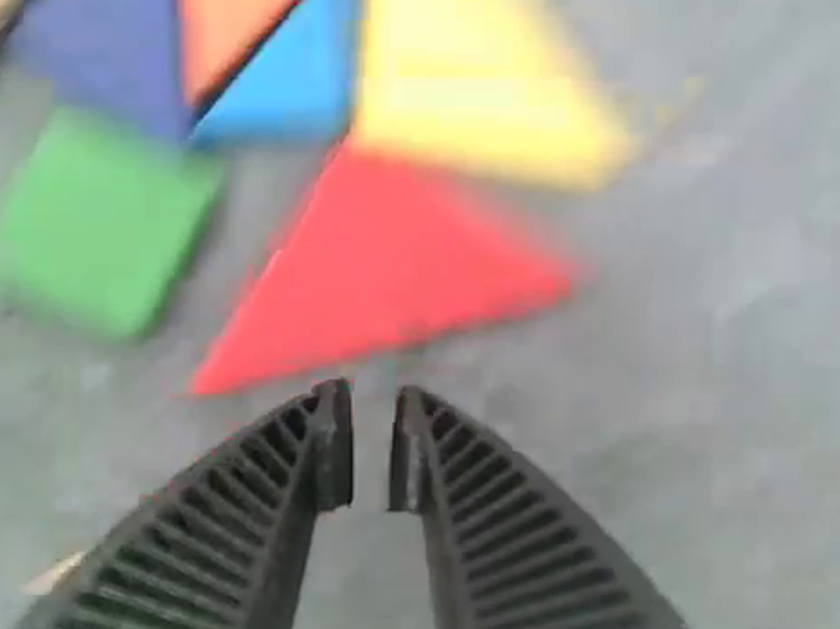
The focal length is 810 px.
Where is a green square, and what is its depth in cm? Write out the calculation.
Pixel: (103, 223)
Edges: (53, 313), (141, 136)
Size in the image = √((141 − 53)² + (313 − 136)²) = 198 px
Physical size ≈ 3.9 cm
Depth = focal length × physical size ÷ size in the image = 810 × 3.9 ÷ 198 = 16.0 cm
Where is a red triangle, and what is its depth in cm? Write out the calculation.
Pixel: (378, 268)
Edges: (335, 152), (385, 347)
Size in the image = √((385 − 335)² + (347 − 152)²) = 201 px
Physical size ≈ 4.6 cm
Depth = focal length × physical size ÷ size in the image = 810 × 4.6 ÷ 201 = 18.5 cm
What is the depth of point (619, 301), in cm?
20.4
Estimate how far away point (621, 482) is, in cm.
19.5
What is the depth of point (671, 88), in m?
0.219
